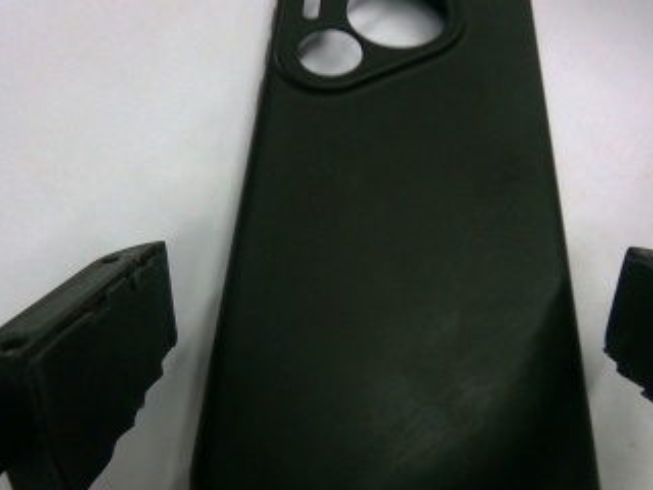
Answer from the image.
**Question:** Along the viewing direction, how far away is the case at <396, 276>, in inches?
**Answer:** 3.8

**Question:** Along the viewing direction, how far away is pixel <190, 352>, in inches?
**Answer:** 3.9

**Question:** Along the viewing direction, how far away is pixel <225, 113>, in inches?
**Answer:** 4.9

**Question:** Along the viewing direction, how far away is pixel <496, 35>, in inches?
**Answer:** 4.8

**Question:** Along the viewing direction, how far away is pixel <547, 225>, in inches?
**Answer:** 3.9

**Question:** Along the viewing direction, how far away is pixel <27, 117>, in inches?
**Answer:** 5.0

